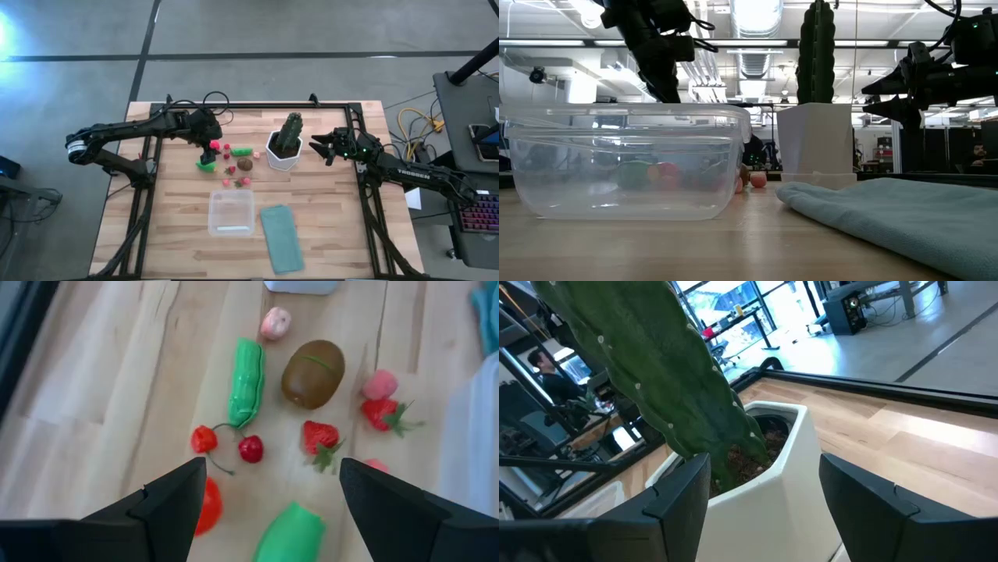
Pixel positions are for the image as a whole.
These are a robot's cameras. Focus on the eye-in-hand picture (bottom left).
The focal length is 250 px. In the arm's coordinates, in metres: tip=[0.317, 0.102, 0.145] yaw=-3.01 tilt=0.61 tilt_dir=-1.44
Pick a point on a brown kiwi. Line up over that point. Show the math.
Brown kiwi: at (313, 373)
Spot straight below the gripper: (262, 480)
Offset right in the image: about 0.043 m
Offset up in the image: about 0.090 m
Image right, in the arm's axes = (cos(yaw), sin(yaw)) = (cos(-3.01), sin(-3.01)) = (-0.991, -0.131)
Image up, in the arm's axes = (-sin(yaw), cos(yaw)) = (0.131, -0.991)
Move = offset right * image right + offset up * image up = 0.043 * (-0.991, -0.131) + 0.090 * (0.131, -0.991) = (-0.031, -0.095) m
Target = tip + move = (0.317, 0.102) + (-0.031, -0.095) = (0.286, 0.007) m
Length of the move = sqrt((-0.031)^2 + (-0.095)^2) = 0.100 m
Lined up before moving (within 0.02 m)? 0.100 >= 0.02, so no
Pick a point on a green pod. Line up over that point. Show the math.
Green pod: at (245, 382)
Spot straight below the gripper: (262, 480)
Offset right in the image: about -0.016 m
Offset up in the image: about 0.088 m
Image right, in the arm's axes = (cos(yaw), sin(yaw)) = (cos(-3.01), sin(-3.01)) = (-0.991, -0.131)
Image up, in the arm's axes = (-sin(yaw), cos(yaw)) = (0.131, -0.991)
Move = offset right * image right + offset up * image up = -0.016 * (-0.991, -0.131) + 0.088 * (0.131, -0.991) = (0.027, -0.085) m
Target = tip + move = (0.317, 0.102) + (0.027, -0.085) = (0.344, 0.017) m
Length of the move = sqrt(0.027^2 + (-0.085)^2) = 0.089 m
Lined up before moving (within 0.02 m)? 0.089 >= 0.02, so no
